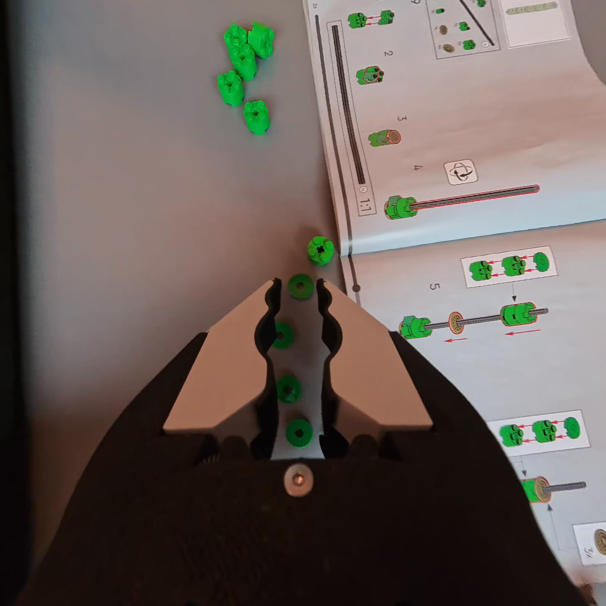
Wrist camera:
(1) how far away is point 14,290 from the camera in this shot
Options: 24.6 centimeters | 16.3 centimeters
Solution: 16.3 centimeters
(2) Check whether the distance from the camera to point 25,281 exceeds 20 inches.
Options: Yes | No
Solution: No
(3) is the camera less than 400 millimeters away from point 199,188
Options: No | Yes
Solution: Yes
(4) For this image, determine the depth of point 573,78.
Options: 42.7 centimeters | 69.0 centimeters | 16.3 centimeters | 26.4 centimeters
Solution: 16.3 centimeters
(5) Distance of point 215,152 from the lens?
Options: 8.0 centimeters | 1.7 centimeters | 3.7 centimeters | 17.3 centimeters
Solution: 17.3 centimeters
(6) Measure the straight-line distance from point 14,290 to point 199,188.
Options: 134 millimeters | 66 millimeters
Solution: 134 millimeters
